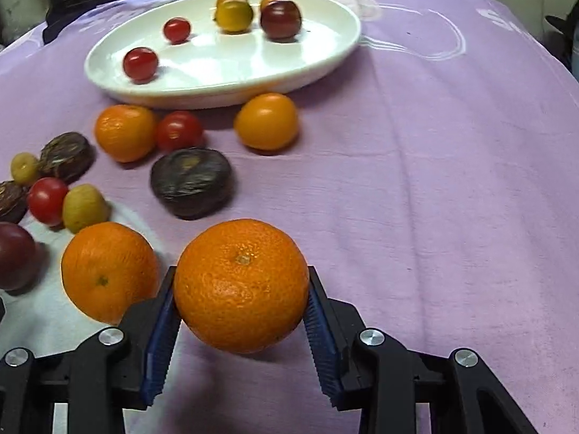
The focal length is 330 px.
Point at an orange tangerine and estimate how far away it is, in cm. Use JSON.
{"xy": [242, 285], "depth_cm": 9.3}
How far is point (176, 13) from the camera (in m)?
0.352
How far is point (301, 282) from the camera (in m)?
0.100
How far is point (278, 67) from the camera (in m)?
0.259
